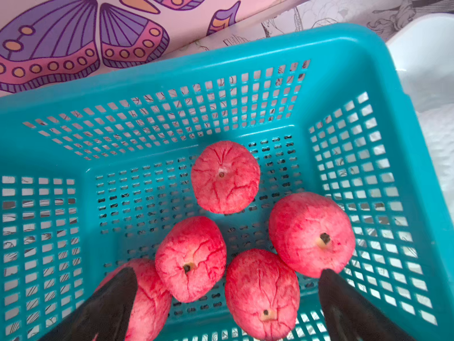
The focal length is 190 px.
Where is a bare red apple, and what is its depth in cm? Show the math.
Pixel: (261, 290)
Opposite edges: (225, 287), (299, 302)
Size in the image = √((299 − 225)² + (302 − 287)²) = 76 px
True size ≈ 6.4 cm
Distance from the camera = focal length × true size ÷ size in the image = 190 × 6.4 ÷ 76 = 16.0 cm
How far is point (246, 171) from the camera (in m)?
0.17
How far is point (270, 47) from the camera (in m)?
0.14
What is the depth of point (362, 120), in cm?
15.8
